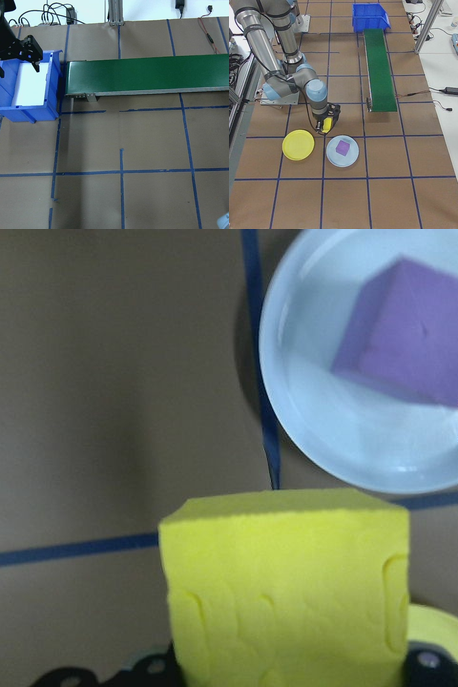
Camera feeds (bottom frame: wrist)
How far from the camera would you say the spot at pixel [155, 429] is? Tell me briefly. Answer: From the viewpoint of this photo, the spot at pixel [155, 429] is 291 mm away.
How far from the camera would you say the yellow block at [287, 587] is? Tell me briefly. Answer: From the viewpoint of this photo, the yellow block at [287, 587] is 108 mm away.
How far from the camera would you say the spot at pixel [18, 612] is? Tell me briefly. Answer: From the viewpoint of this photo, the spot at pixel [18, 612] is 307 mm away.
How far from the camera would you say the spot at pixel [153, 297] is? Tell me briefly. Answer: From the viewpoint of this photo, the spot at pixel [153, 297] is 275 mm away.
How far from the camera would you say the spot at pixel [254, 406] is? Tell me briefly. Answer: From the viewpoint of this photo, the spot at pixel [254, 406] is 288 mm away.
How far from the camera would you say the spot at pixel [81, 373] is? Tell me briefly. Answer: From the viewpoint of this photo, the spot at pixel [81, 373] is 278 mm away.
